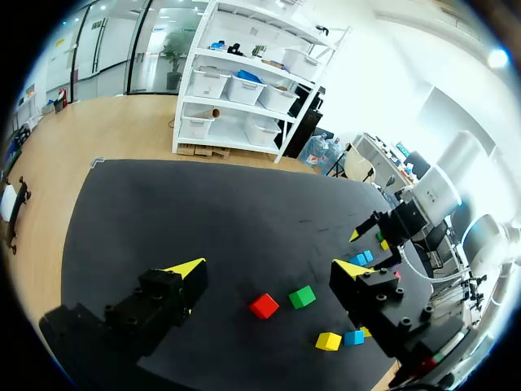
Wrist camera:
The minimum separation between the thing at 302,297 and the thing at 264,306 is 0.04m.
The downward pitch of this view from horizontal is 42 degrees.
